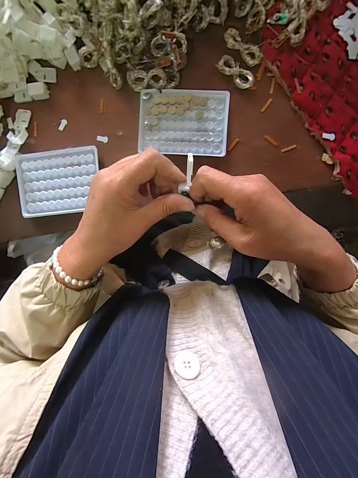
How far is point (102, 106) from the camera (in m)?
0.32
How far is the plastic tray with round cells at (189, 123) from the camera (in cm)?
30.6
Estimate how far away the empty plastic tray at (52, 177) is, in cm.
32.6
